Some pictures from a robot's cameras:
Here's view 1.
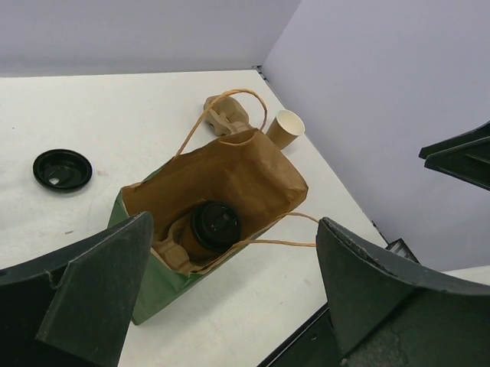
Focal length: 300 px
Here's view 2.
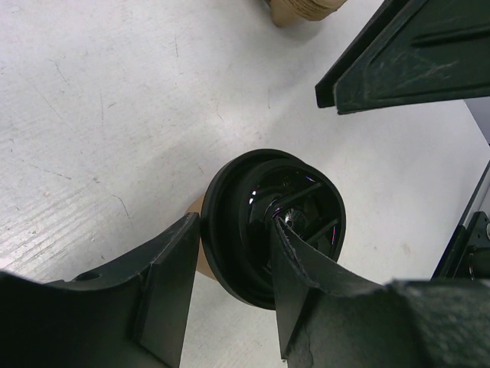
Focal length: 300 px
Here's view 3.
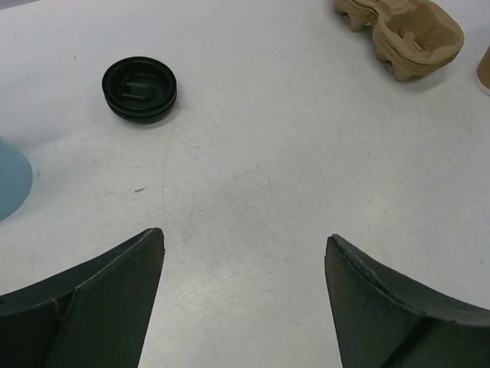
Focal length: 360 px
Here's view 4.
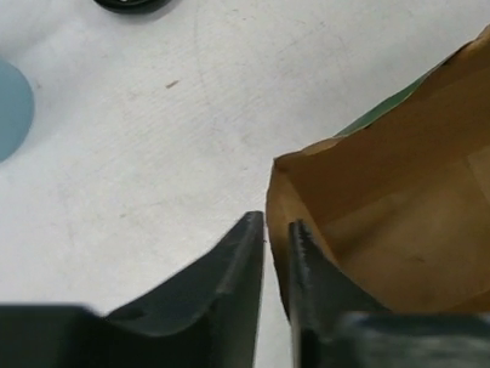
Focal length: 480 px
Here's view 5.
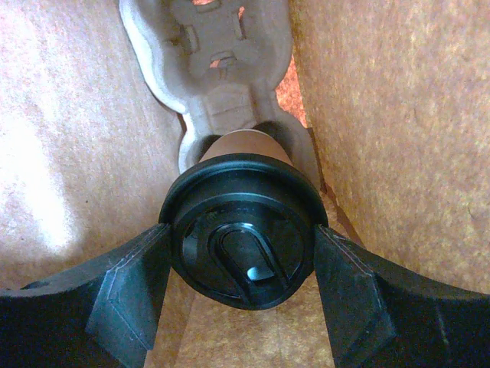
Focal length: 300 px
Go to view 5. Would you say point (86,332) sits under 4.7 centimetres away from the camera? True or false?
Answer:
false
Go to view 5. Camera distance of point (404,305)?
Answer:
about 6.2 centimetres
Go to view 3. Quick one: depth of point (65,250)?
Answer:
about 39.8 centimetres
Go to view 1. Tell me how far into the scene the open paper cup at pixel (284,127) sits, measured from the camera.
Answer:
about 77.6 centimetres
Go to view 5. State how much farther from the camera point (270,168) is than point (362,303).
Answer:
about 5.8 centimetres
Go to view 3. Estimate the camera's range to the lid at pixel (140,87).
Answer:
about 47.0 centimetres
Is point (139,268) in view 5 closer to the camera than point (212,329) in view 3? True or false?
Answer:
true
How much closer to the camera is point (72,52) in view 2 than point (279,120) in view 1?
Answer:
56.0 centimetres
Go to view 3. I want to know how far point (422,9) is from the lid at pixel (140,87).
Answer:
about 40.5 centimetres
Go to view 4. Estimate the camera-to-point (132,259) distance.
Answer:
about 41.8 centimetres
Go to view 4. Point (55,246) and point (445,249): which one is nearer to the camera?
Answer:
point (445,249)
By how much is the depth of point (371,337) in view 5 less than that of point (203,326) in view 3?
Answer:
29.4 centimetres
